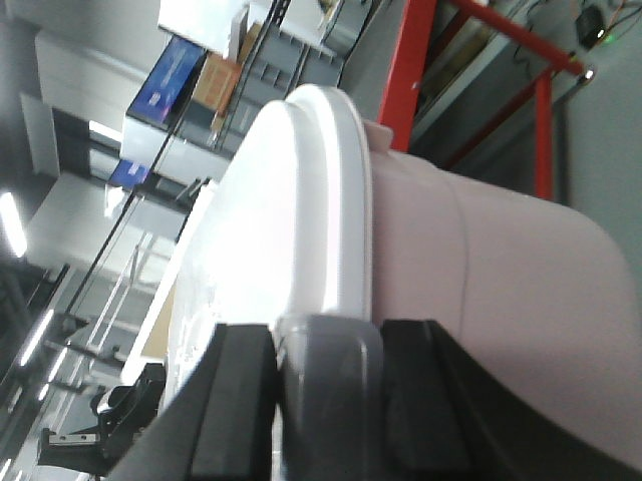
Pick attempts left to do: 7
**Question:** Roughly how far is the spot at [330, 376] from the spot at [292, 200] in the actual scene? I need it in cm.
**Answer:** 6

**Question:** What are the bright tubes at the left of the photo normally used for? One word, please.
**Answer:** Lighting

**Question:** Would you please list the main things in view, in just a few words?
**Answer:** White rounded object, gripper, red frame, ceiling lights

**Question:** Who's farther from the camera here, the spot at [292, 200] or the spot at [330, 376]?
**Answer:** spot at [292, 200]

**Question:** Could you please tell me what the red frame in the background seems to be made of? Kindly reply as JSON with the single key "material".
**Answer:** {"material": "metal"}

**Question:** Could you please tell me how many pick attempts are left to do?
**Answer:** There are 7 pick attempts left to do.

